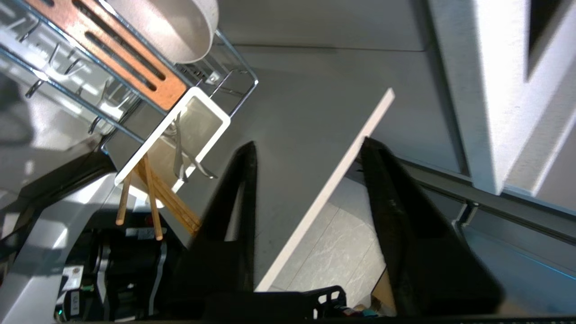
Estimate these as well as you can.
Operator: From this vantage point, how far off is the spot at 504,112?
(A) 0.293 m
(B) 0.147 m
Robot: A
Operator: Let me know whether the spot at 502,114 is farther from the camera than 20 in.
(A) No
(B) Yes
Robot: A
